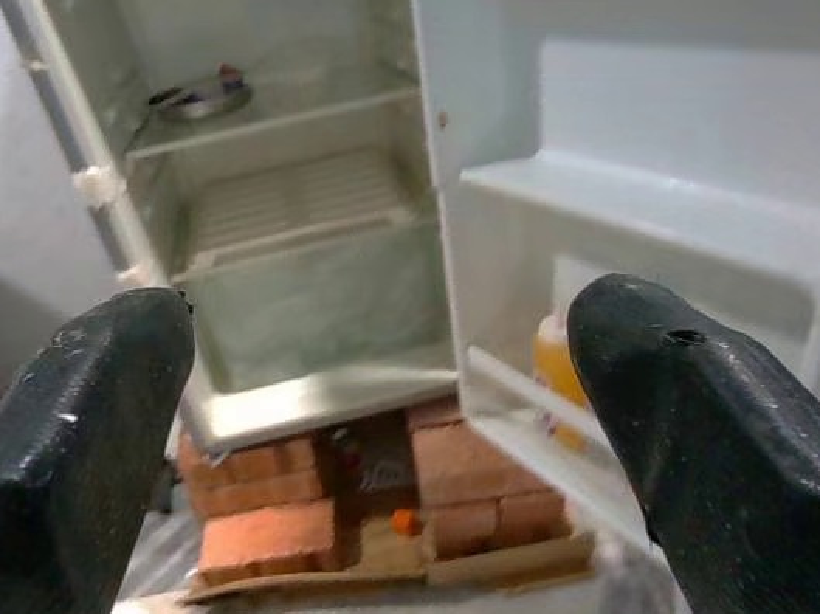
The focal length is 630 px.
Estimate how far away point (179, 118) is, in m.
0.84
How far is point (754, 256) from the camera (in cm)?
38.6
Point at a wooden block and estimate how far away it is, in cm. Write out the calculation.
Position in the image: (287, 540)
Edge pixels: (203, 551), (335, 533)
Apparent size = √((335 - 203)² + (551 - 533)²) = 133 px
True size ≈ 20.8 cm
Depth = focal length × true size / apparent size = 630 × 20.8 / 133 = 98.5 cm
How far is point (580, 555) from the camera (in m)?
0.90
